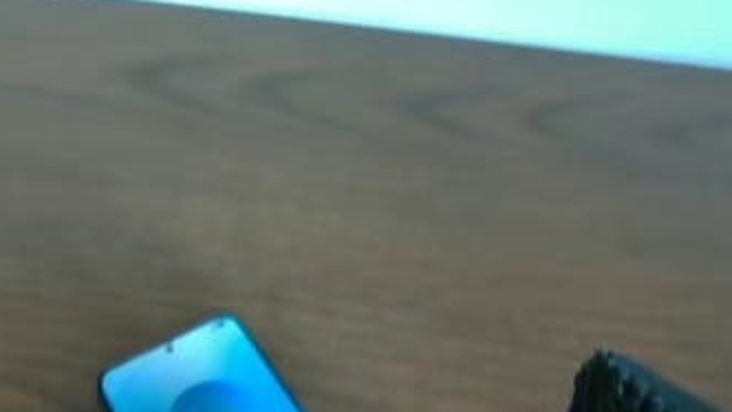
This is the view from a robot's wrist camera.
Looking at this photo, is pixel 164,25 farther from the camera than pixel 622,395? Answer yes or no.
yes
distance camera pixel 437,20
around 60.7 centimetres
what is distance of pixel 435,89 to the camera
around 55.5 centimetres
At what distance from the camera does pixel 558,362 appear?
around 40.9 centimetres
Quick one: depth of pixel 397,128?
around 51.2 centimetres
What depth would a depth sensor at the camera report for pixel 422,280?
around 42.2 centimetres
